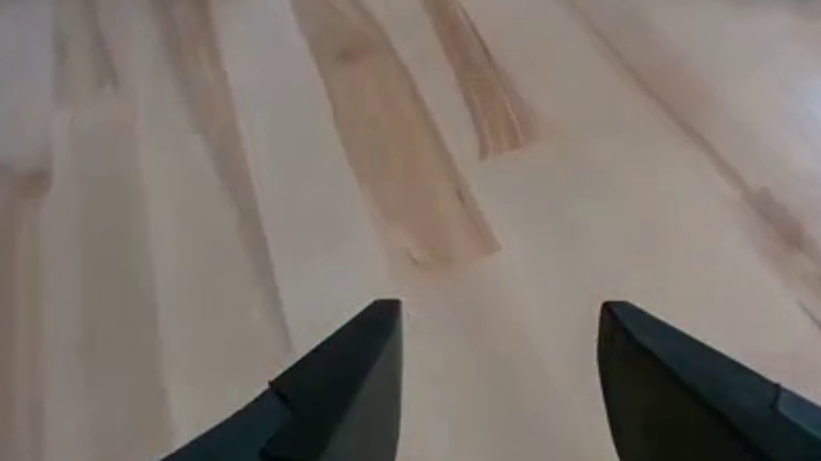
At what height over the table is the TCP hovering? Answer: Approx. 0.119 m
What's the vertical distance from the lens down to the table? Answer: Approx. 0.217 m
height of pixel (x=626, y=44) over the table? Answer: Approx. 0.000 m
